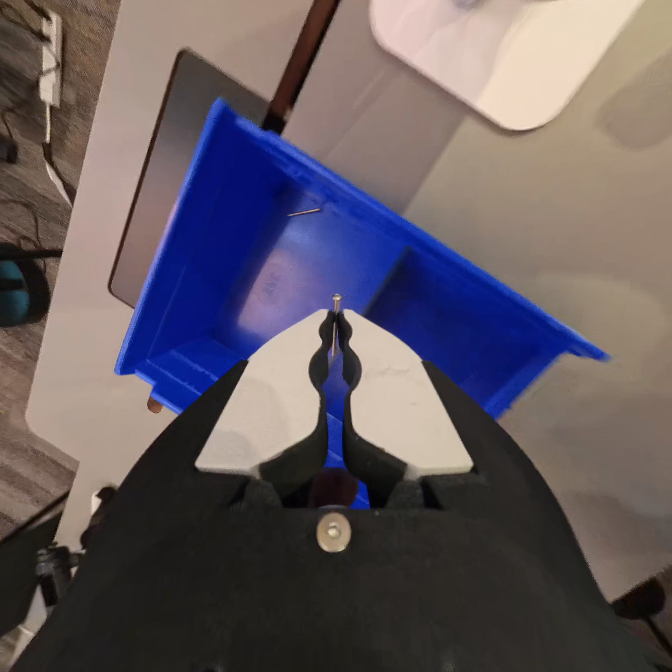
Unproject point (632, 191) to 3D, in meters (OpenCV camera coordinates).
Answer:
(0.237, -0.115, 0.226)

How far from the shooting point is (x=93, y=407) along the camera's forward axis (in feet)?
1.25

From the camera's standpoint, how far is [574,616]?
0.133ft

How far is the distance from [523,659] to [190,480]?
0.202 feet

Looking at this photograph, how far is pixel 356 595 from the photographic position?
4.2 centimetres

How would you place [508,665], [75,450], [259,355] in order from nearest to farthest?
[508,665], [259,355], [75,450]

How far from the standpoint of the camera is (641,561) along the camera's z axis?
0.31 meters

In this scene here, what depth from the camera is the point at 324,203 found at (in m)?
0.26

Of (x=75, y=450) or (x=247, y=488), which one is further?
(x=75, y=450)

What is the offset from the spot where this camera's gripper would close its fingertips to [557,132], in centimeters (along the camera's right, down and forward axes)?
(17.6, -15.1, 8.0)

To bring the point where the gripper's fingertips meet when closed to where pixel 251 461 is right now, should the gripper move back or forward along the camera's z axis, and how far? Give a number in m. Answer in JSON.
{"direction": "back", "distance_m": 0.079}

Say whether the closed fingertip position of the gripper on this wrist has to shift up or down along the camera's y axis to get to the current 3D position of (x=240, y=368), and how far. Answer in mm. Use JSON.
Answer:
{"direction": "down", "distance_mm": 21}

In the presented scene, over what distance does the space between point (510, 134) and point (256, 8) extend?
0.769ft

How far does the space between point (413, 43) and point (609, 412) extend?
0.37 metres

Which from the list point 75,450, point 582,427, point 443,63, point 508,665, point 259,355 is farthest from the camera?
point 75,450

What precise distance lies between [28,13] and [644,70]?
1.78m

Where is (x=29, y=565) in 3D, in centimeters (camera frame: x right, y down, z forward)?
(-72.4, 54.3, 66.7)

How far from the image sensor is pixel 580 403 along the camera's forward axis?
0.28 m

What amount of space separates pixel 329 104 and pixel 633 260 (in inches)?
11.46

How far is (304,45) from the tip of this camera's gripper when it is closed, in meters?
0.25

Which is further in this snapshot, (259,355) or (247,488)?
(259,355)

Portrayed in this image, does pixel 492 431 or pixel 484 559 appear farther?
pixel 492 431

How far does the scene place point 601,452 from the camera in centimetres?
28.6

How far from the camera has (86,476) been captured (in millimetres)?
585

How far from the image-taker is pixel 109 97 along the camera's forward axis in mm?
272

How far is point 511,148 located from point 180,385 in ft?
1.13

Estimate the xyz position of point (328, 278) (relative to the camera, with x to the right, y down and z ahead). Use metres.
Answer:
(-0.008, -0.058, 0.282)
